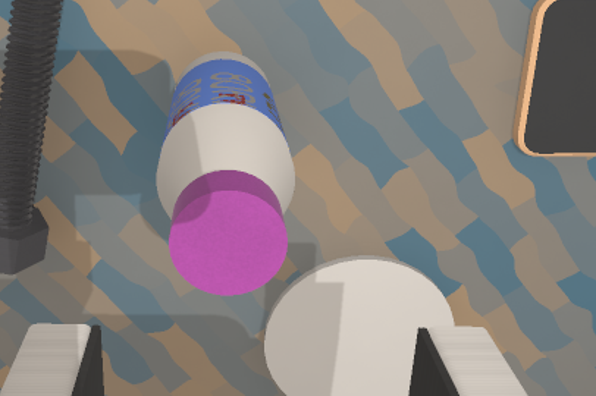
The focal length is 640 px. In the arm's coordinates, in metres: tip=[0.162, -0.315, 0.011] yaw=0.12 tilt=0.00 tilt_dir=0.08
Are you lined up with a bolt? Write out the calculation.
Bolt: at (18, 138)
Going straight down, the gripper lands at: (250, 278)
Offset right in the image ≈ -0.090 m
Offset up in the image ≈ -0.002 m
Image right, in the arm's axes = (cos(yaw), sin(yaw)) = (cos(0.12), sin(0.12)) = (0.993, 0.120)
Image up, in the arm's axes = (-sin(yaw), cos(yaw)) = (-0.120, 0.993)
Move = offset right × image right + offset up × image up = -0.090 × (0.993, 0.120) + (-0.002) × (-0.120, 0.993) = (-0.089, -0.013) m
Target = tip + move = (0.162, -0.315) + (-0.089, -0.013) = (0.073, -0.328) m
Distance to move = √((-0.089)² + (-0.013)²) = 0.090 m
Lined up (within 0.02 m)? 0.090 ≥ 0.02, so no
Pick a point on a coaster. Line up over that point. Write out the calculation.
Coaster: at (351, 327)
Going straight down, the gripper lands at: (250, 278)
Offset right in the image ≈ 0.061 m
Offset up in the image ≈ -0.106 m
Image right, in the arm's axes = (cos(yaw), sin(yaw)) = (cos(0.12), sin(0.12)) = (0.993, 0.120)
Image up, in the arm's axes = (-sin(yaw), cos(yaw)) = (-0.120, 0.993)
Move = offset right × image right + offset up × image up = 0.061 × (0.993, 0.120) + (-0.106) × (-0.120, 0.993) = (0.073, -0.098) m
Target = tip + move = (0.162, -0.315) + (0.073, -0.098) = (0.235, -0.413) m
Distance to move = √(0.073² + (-0.098)²) = 0.122 m
Lined up already (within 0.02 m)? 0.122 ≥ 0.02, so no
